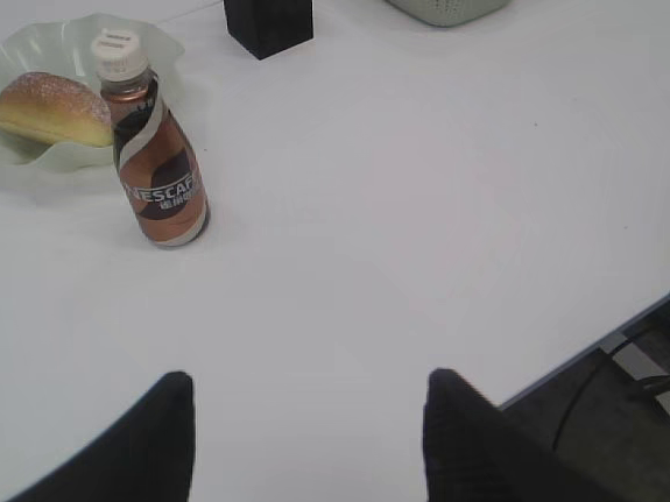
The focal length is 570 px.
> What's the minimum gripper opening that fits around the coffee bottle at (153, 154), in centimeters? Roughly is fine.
5 cm
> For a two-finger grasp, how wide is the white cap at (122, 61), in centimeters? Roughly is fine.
3 cm
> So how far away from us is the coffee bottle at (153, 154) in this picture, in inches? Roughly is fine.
15 in
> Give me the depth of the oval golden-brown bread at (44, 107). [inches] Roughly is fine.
20 in
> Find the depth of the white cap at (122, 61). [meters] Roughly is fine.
0.34 m
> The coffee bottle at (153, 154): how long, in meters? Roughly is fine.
0.17 m
